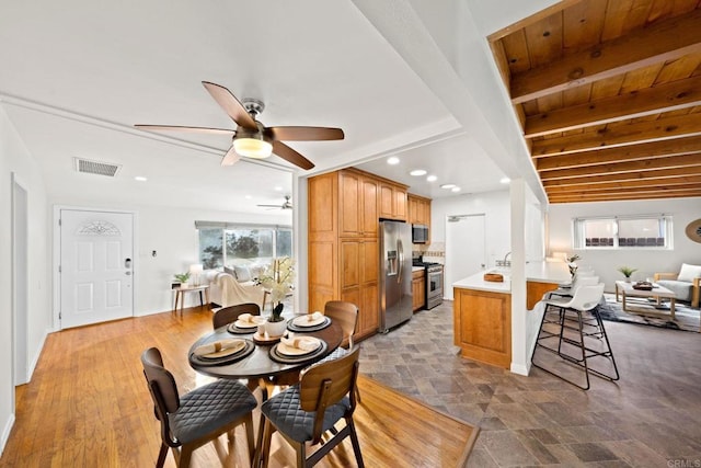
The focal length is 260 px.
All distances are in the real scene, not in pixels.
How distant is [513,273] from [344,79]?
2492 millimetres

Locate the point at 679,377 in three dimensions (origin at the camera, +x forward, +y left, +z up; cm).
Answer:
(251, -323, -141)

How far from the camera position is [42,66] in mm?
1410

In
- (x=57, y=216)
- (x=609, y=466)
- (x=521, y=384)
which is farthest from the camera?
(x=57, y=216)

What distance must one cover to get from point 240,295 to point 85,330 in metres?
2.30

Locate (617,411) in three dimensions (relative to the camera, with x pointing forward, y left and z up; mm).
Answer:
(2049, -2135, -1420)

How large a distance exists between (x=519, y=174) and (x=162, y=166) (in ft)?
13.4

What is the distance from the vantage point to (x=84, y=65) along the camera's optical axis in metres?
1.41

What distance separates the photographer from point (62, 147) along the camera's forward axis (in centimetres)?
254

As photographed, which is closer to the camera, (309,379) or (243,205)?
(309,379)

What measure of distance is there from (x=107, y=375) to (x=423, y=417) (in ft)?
10.6

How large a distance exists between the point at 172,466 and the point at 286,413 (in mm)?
886

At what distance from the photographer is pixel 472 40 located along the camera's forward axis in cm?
105

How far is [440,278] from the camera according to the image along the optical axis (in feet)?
18.1

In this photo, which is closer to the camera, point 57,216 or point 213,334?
point 213,334

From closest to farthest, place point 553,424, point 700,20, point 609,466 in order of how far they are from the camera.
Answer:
1. point 700,20
2. point 609,466
3. point 553,424

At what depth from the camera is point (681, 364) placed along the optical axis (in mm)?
2766

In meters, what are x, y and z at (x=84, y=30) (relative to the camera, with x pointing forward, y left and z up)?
(1.18, 1.22, 0.94)

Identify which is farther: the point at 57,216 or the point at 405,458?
the point at 57,216

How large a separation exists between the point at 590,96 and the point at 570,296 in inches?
104

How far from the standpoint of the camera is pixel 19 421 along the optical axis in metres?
1.99

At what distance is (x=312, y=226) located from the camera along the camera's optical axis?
11.6 feet

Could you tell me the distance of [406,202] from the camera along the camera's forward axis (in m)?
4.73
